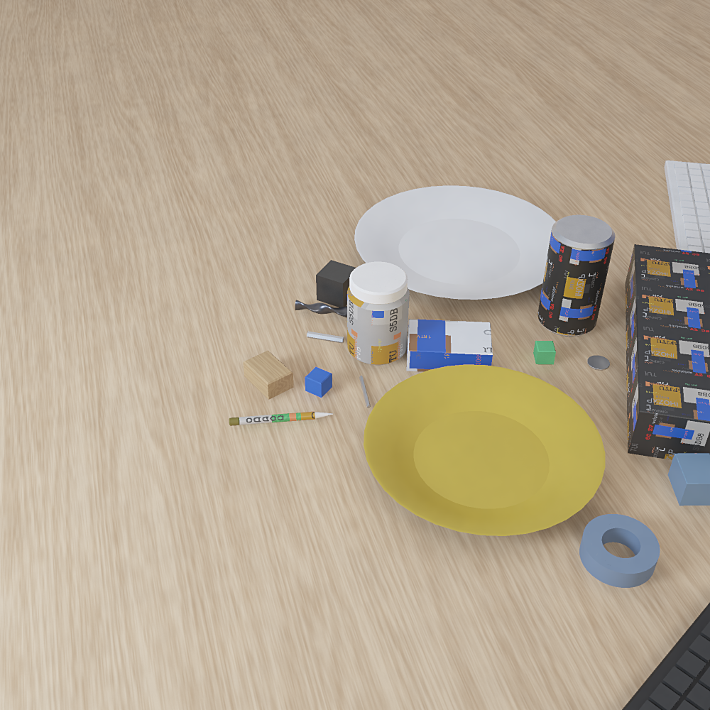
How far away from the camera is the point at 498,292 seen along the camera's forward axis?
104.1cm

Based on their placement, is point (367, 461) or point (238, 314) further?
point (238, 314)

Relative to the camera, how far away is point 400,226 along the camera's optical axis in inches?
46.07

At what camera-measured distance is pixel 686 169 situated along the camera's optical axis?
4.203 feet

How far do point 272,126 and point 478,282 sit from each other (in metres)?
0.514

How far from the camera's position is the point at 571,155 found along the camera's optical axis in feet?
4.403

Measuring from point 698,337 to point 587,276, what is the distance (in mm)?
127

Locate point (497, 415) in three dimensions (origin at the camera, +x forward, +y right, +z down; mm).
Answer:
(900, 142, 61)

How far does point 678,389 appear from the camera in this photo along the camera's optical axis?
0.854 metres

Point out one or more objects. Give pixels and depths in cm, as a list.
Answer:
- coin [598,363]: 96.7 cm

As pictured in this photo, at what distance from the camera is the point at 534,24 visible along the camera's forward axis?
5.814 feet

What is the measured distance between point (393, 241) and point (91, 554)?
1.840 feet

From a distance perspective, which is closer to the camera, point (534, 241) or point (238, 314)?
point (238, 314)

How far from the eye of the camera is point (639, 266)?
1014 millimetres

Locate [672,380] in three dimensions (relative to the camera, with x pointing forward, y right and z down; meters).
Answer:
(0.863, 0.304, 0.025)

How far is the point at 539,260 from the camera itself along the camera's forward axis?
3.612 feet

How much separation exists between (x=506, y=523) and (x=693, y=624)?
16.6 centimetres

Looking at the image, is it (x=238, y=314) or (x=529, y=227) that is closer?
(x=238, y=314)
